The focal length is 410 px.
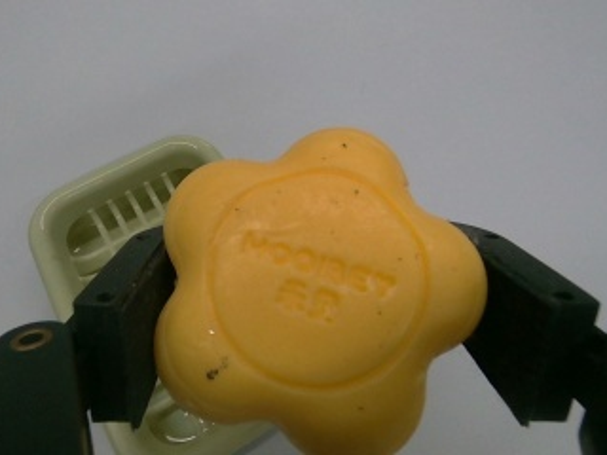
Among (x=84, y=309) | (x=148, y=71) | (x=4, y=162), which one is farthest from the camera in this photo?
(x=148, y=71)

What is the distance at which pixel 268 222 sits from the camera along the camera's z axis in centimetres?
6.3

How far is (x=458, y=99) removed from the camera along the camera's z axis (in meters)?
0.239

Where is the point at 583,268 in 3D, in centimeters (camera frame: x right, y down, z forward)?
(13.3, 1.9, 20.7)

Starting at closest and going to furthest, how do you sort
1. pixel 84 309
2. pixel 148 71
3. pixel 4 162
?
1. pixel 84 309
2. pixel 4 162
3. pixel 148 71

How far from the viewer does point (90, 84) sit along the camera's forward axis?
0.219m

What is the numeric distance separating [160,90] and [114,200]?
8.1cm

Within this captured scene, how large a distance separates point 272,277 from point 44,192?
182 millimetres

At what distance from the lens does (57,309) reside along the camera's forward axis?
0.145 metres

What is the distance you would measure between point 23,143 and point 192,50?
10.6 cm

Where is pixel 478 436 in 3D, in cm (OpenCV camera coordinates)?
(7.1, 8.6, 17.4)

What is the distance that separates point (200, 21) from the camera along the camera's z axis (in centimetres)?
24.3

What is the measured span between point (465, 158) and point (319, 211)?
184 millimetres

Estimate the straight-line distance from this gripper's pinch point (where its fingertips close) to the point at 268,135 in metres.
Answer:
0.120

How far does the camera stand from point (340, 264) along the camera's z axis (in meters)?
0.063

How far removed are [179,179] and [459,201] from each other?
139 mm

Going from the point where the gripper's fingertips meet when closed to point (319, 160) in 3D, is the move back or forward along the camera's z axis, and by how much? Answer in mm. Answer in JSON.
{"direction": "back", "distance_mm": 44}

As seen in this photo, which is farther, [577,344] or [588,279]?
[588,279]

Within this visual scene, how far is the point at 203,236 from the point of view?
0.205 ft

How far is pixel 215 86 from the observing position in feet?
0.744

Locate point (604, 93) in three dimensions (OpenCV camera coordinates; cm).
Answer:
(17.2, -7.7, 25.1)

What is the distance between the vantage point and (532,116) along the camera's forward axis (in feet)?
0.786

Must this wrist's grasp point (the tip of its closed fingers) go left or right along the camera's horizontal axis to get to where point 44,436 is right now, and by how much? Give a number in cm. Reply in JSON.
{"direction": "left", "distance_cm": 2.9}

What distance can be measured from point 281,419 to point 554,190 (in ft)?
0.704

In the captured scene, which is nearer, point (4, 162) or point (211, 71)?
point (4, 162)

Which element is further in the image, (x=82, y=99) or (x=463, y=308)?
(x=82, y=99)

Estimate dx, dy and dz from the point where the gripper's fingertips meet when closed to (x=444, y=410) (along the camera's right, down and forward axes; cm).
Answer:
(5.9, 6.9, 6.2)
